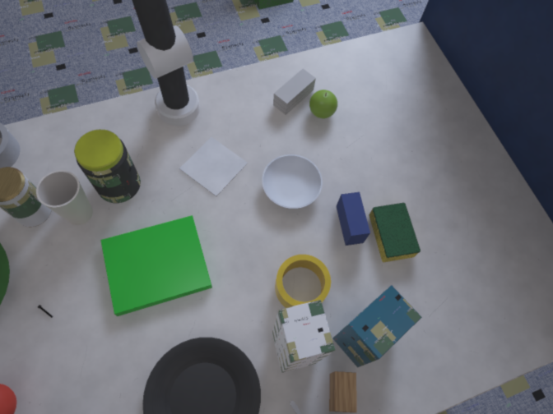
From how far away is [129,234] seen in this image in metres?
0.850

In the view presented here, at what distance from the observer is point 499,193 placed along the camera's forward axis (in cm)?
95.3

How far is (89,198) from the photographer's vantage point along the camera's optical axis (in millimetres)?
899

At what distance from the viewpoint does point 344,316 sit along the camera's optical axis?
32.71 inches

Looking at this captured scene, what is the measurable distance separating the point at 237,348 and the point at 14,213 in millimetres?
456

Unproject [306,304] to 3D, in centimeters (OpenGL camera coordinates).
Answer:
(4.2, -13.5, -62.8)

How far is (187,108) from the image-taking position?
95.6 cm

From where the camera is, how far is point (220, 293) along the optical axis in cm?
83.6

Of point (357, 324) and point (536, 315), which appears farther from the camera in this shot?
point (536, 315)

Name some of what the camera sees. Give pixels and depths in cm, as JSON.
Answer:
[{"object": "box", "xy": [155, 265], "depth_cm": 82.8}, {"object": "block", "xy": [342, 392], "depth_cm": 72.7}, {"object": "can", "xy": [16, 196], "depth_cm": 76.7}]

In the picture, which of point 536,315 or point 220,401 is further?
point 536,315

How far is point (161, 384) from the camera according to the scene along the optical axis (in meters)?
0.759

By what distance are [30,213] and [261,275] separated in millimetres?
429

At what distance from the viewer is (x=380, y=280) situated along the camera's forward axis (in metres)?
0.862

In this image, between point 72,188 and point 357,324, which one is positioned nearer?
point 357,324

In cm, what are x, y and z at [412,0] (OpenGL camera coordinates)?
(75.1, 114.0, -249.7)

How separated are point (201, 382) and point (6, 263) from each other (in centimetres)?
40.8

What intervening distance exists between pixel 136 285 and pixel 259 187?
302 mm
